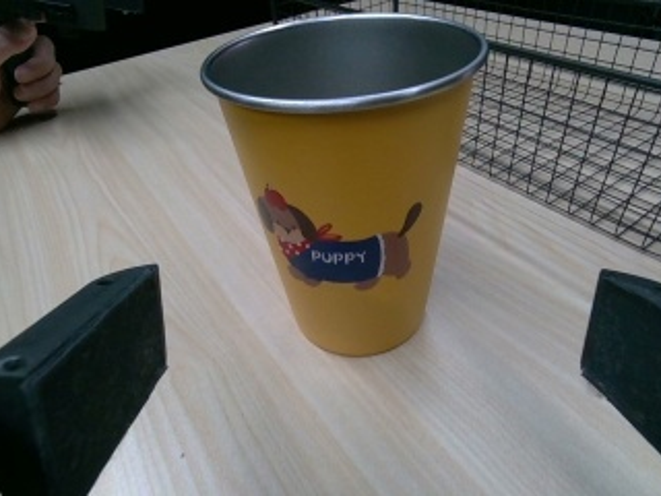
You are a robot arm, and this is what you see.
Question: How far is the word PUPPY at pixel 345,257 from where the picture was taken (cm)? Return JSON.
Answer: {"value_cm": 14.1}

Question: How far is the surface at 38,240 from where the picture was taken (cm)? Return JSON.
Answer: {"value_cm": 26.6}

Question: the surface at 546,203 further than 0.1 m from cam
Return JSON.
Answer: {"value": true}

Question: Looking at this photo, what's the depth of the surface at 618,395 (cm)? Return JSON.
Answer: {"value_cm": 8.5}

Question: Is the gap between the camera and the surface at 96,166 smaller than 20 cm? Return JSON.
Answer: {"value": false}

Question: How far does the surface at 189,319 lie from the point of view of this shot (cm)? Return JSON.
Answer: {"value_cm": 20.7}

